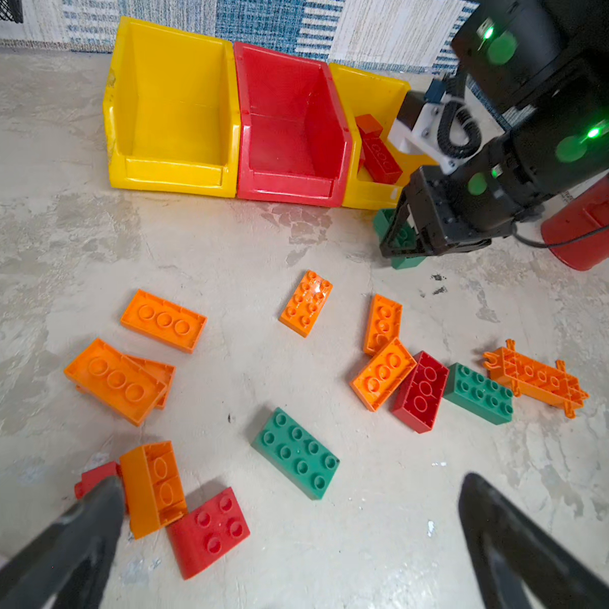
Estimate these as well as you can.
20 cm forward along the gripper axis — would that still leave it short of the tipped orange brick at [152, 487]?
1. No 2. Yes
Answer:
1
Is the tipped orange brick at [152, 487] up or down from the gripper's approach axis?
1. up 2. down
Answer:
2
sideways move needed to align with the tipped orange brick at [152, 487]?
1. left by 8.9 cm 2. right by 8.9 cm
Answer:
1
